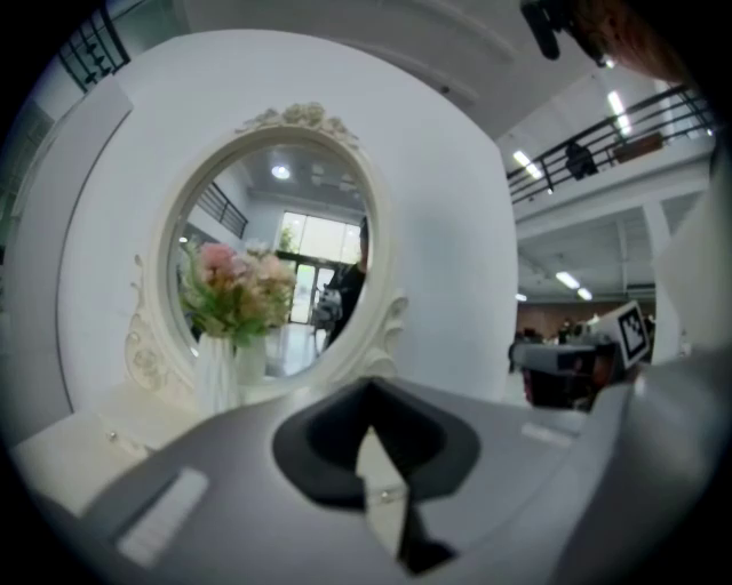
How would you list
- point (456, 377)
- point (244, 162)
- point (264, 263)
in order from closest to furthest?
1. point (264, 263)
2. point (244, 162)
3. point (456, 377)

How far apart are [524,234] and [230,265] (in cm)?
322.3

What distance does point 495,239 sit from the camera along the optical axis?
50.9cm

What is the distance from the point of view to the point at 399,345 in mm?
391

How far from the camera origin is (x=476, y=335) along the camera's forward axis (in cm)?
46.4

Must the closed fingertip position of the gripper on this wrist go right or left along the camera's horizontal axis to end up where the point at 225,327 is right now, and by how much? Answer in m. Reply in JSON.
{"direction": "left", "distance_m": 0.200}

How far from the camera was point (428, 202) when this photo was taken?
432 mm

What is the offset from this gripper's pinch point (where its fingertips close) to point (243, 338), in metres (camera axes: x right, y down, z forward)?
(-0.188, 0.013, 0.104)

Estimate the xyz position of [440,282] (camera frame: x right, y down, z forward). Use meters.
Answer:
(0.191, -0.028, 0.431)

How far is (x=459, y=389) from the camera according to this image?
0.44 meters

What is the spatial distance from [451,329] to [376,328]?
241 mm

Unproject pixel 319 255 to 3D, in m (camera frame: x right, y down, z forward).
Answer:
(-0.104, -0.082, 0.360)

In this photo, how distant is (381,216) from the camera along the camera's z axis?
332 mm

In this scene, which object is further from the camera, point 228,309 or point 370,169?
point 370,169

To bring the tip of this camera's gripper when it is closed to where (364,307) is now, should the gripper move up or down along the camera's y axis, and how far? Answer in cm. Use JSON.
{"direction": "up", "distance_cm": 2.6}

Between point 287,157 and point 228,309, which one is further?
point 287,157

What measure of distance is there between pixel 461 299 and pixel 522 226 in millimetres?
2797

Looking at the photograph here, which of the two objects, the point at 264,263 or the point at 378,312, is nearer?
the point at 264,263

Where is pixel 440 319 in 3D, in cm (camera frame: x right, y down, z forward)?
(19.0, 6.8, 42.7)

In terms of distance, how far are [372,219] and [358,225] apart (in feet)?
0.12

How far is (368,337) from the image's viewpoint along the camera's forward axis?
31.5 cm

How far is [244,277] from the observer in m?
0.20

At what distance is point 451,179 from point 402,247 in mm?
321

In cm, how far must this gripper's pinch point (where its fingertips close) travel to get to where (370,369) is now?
23.8

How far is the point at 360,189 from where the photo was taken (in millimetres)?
348

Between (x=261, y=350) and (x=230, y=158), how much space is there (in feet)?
1.54

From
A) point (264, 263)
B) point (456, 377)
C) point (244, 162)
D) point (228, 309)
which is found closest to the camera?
point (228, 309)
